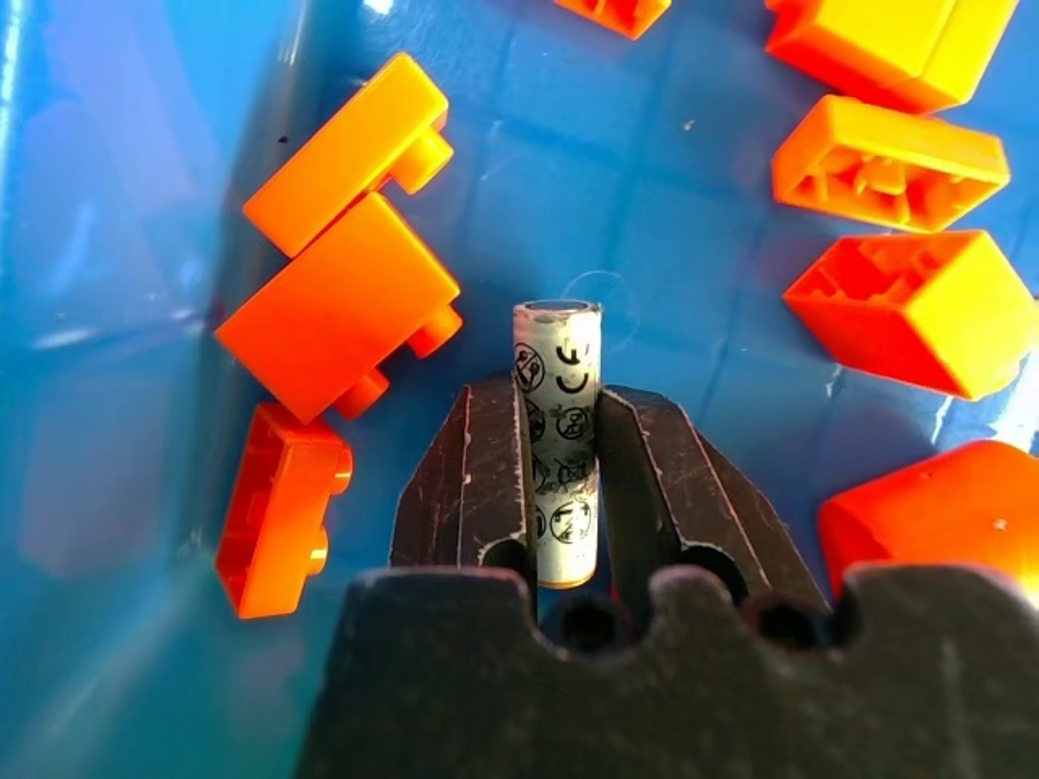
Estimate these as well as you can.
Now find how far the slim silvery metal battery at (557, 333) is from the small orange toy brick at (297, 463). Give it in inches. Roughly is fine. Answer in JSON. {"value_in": 2}
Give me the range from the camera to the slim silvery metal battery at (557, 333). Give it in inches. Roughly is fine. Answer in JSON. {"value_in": 4}
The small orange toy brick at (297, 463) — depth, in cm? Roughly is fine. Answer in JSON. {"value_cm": 10}
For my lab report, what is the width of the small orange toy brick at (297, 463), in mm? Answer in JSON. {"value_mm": 17}
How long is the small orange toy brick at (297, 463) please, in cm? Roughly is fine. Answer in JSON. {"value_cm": 4}
